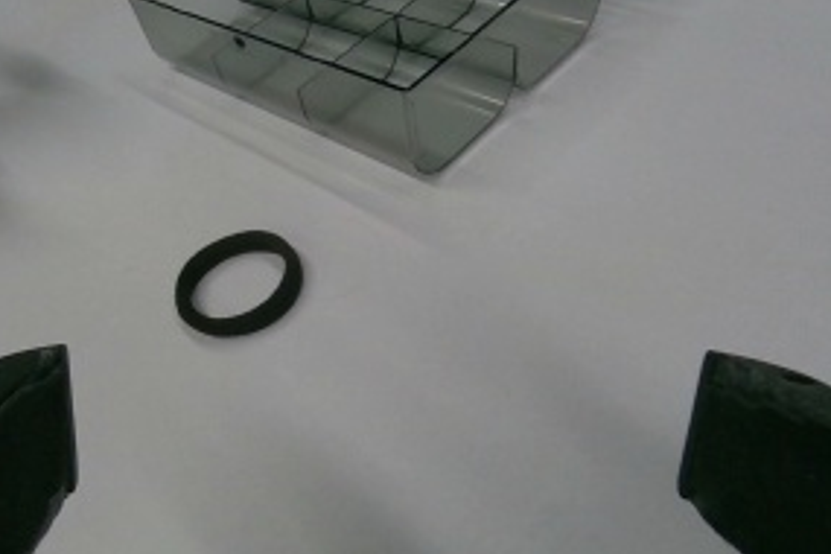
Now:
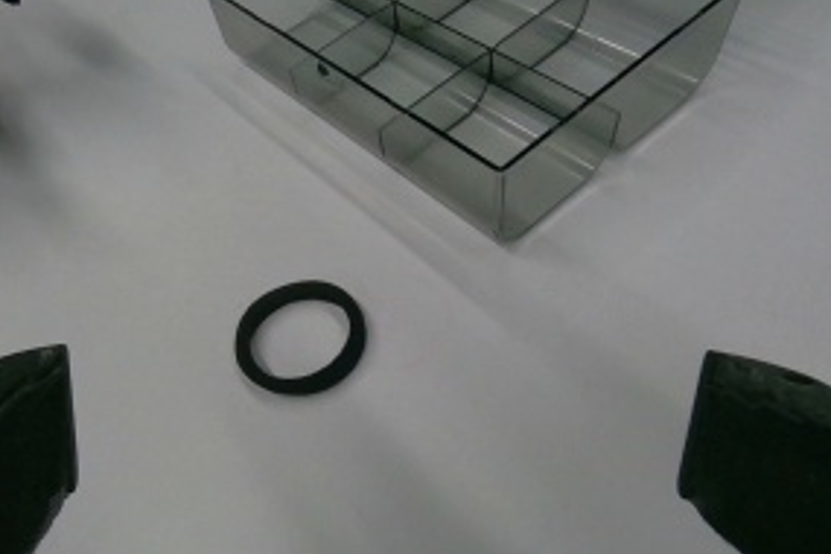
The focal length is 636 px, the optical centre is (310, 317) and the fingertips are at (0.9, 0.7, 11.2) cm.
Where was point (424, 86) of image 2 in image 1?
[337, 53]
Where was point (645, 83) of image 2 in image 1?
[536, 27]
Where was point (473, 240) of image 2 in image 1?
[397, 180]
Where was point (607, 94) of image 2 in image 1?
[493, 28]
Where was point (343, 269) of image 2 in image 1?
[276, 221]
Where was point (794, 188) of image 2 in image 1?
[687, 100]
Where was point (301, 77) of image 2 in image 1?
[225, 65]
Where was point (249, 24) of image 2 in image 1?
[170, 19]
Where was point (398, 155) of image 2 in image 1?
[322, 119]
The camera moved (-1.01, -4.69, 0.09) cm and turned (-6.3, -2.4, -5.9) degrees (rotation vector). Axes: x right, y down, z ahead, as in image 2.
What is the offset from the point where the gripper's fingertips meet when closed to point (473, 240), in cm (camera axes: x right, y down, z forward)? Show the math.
Match in image 1: (397, 180)
Lens distortion: small
Corrected for the turn = (397, 180) rotated by (6.3, 2.4, 5.9) degrees = (445, 115)
Disparity in y = 115 - 240 = -125 px
Pixels from centre = 115 - 317 = -202 px
Depth = (focal length * move down - pixels from centre * move ahead) / disparity = (636 * (-4.69) - (-202) * 0.09) / (-125) = (-2982.84 - (-18.18)) / (-125) = -2964.66 / (-125) = 23.7 cm
Right of the camera = (x - centre x) * depth / focal length = (473 - 310) * 23.7 / 636 = 6.1 cm
Down from the camera = (y - centre y) * depth / focal length = (240 - 317) * 23.7 / 636 = -2.9 cm
Offset = (right, down, depth) - fingertips = (6.1, -2.9, 23.7) - (0.9, 0.7, 11.2) = (5.2, -3.6, 12.5) cm
Between the fingers? no
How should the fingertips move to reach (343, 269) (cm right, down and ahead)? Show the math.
Match in image 1: (276, 221)
Lens distortion: small
Corrected for the turn = (276, 221) rotated by (6.3, 2.4, 5.9) degrees = (316, 147)
Disparity in y = 147 - 269 = -122 px
Pixels from centre = 147 - 317 = -170 px
Depth = (focal length * move down - pixels from centre * move ahead) / disparity = (636 * (-4.69) - (-170) * 0.09) / (-122) = (-2982.84 - (-15.3)) / (-122) = -2967.54 / (-122) = 24.3 cm
Right of the camera = (x - centre x) * depth / focal length = (343 - 310) * 24.3 / 636 = 1.3 cm
Down from the camera = (y - centre y) * depth / focal length = (269 - 317) * 24.3 / 636 = -1.8 cm
Offset = (right, down, depth) - fingertips = (1.3, -1.8, 24.3) - (0.9, 0.7, 11.2) = (0.4, -2.5, 13.1) cm
Between the fingers? no
